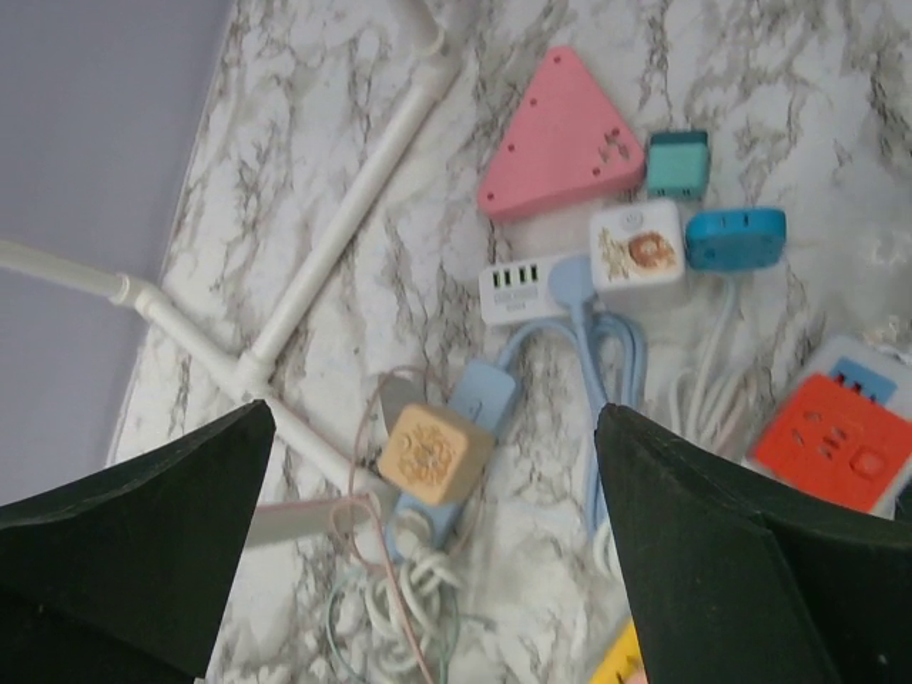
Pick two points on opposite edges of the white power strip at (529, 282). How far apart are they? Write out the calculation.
True size ≈ 4.8 cm
Edge pixels: (526, 259), (535, 318)
Apparent size = sqrt((535 - 526)^2 + (318 - 259)^2) = 60 px
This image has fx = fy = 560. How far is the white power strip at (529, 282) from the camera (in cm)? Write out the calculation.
Depth = focal length * true size / apparent size = 560 * 4.8 / 60 = 44.8 cm
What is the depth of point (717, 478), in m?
0.093
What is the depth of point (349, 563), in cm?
49.0
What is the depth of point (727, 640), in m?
0.080
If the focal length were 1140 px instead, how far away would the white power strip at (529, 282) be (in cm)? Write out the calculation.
Depth = focal length * true size / apparent size = 1140 * 4.8 / 60 = 91.2 cm
